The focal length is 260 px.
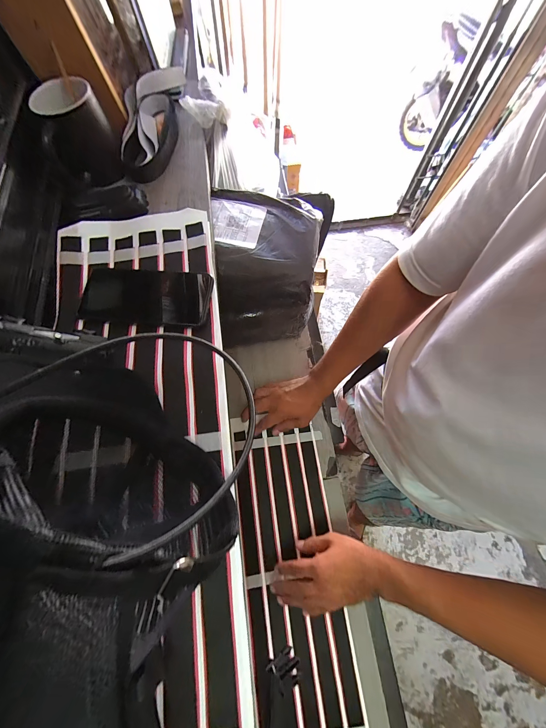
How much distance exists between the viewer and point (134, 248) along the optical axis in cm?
37.0

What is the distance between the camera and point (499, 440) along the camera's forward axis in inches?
9.09

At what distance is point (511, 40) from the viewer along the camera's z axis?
1025 mm

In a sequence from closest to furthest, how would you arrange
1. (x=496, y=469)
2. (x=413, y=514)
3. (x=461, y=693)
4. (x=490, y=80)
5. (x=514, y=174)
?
(x=514, y=174)
(x=496, y=469)
(x=413, y=514)
(x=461, y=693)
(x=490, y=80)

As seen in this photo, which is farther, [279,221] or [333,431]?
[333,431]

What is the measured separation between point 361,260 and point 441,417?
165.5 centimetres

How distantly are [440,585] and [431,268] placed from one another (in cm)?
40.6

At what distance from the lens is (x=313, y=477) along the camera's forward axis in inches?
21.43

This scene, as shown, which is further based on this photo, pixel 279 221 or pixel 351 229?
pixel 351 229

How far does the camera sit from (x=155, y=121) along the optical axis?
45.1cm

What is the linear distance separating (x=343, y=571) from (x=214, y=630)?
0.757 ft

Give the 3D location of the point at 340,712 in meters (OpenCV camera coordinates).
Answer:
(0.112, 0.581, 0.435)

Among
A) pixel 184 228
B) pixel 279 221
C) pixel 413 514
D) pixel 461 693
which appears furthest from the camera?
pixel 461 693

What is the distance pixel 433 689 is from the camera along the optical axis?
1024 mm

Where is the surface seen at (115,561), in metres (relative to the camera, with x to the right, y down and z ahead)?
(-0.080, 0.100, 0.132)

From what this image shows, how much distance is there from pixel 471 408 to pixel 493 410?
1.9 cm

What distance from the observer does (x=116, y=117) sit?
414 mm

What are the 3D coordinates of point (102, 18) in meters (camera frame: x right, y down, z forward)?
(-0.261, -0.527, 0.399)

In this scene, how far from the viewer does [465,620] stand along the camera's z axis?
0.305 metres

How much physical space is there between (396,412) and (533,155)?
0.913ft

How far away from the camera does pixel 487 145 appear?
1337mm

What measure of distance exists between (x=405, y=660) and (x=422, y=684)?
8.1cm

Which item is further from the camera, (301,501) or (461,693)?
(461,693)
